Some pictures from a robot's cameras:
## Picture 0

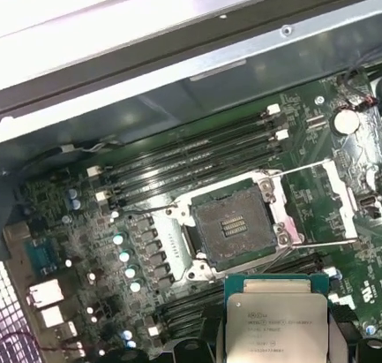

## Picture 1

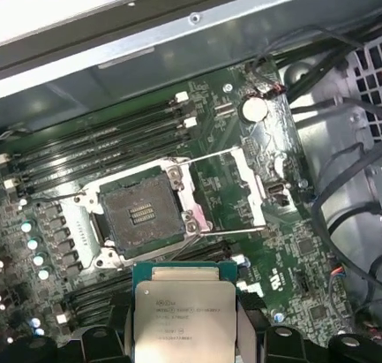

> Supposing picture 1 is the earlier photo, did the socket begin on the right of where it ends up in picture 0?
No.
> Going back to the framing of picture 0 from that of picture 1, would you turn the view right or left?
Left.
